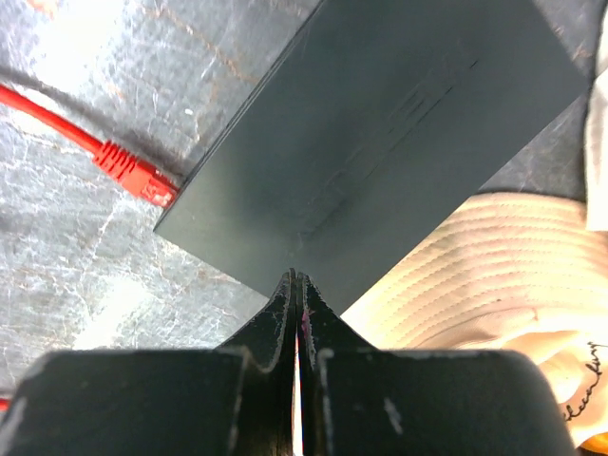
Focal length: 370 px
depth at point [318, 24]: 0.132m
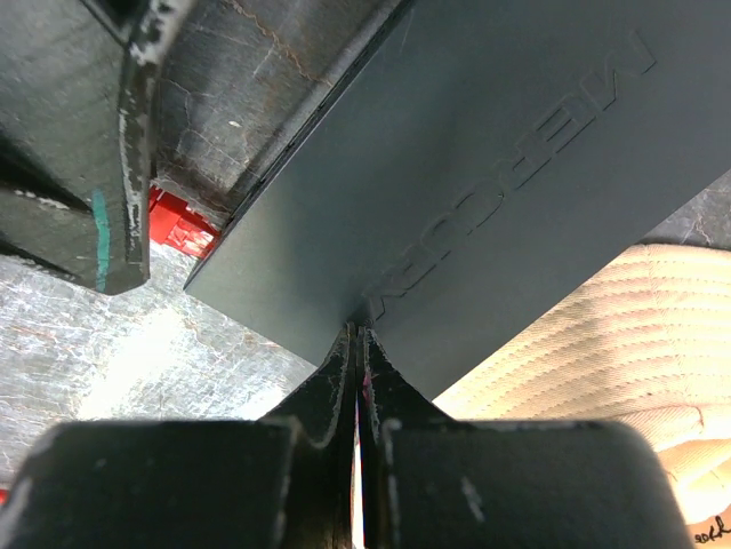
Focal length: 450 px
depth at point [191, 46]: 0.124m
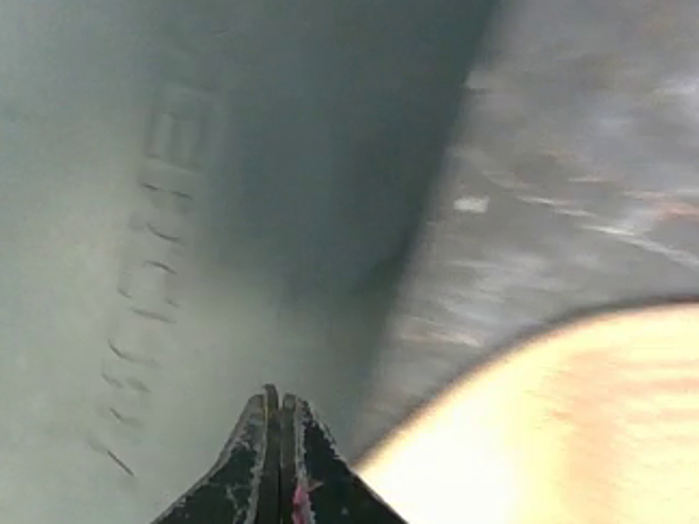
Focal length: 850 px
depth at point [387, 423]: 0.212m
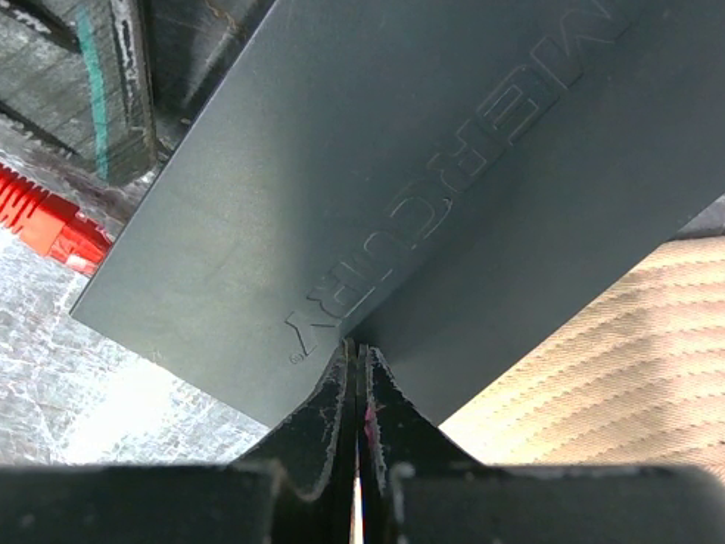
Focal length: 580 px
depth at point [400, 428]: 0.092m
